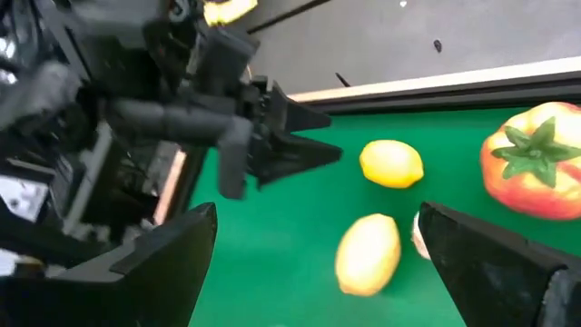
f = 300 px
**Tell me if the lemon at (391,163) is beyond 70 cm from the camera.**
No

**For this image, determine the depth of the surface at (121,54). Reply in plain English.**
Somewhere near 20.0 cm.

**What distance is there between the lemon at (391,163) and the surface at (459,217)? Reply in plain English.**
Looks like 20.3 cm.

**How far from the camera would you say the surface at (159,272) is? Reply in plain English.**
Around 6.9 cm.

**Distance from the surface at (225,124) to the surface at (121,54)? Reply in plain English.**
About 8.9 cm.

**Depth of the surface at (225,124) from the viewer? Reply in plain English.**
It's about 25.0 cm away.

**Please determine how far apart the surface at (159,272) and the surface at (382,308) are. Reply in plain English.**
~27.8 cm

